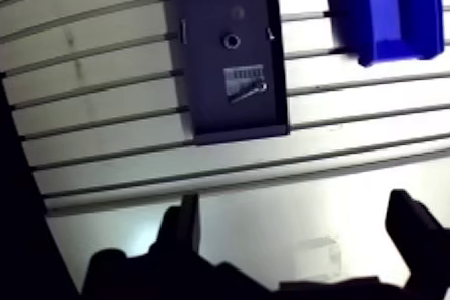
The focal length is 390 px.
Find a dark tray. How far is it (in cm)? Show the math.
Pixel: (204, 108)
Opposite edges: (178, 64), (284, 54)
Apparent size = √((284 - 178)² + (64 - 54)²) = 106 px
Actual size ≈ 13.1 cm
Depth = focal length · actual size / apparent size = 390 · 13.1 / 106 = 48.2 cm
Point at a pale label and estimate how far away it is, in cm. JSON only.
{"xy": [240, 74], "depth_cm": 49.6}
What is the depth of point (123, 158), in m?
0.543
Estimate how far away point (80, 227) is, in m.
0.578
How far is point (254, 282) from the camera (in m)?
0.100
